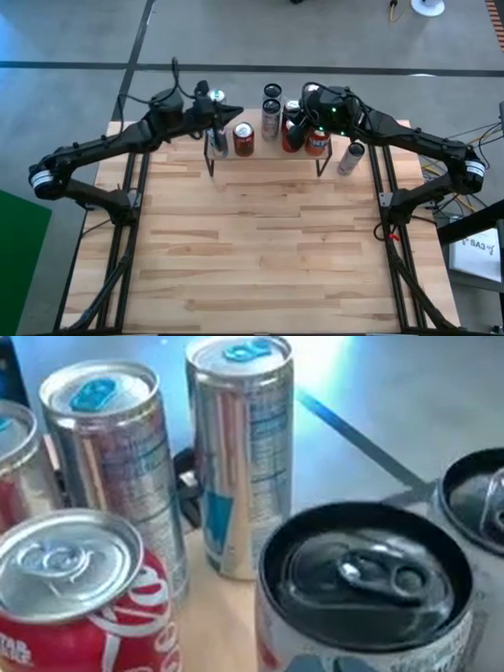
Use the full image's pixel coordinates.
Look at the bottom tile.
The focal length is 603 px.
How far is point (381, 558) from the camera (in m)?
0.156
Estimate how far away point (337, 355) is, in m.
2.908
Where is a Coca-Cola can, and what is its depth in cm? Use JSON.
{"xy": [93, 652], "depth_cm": 19.2}
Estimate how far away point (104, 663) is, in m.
0.197
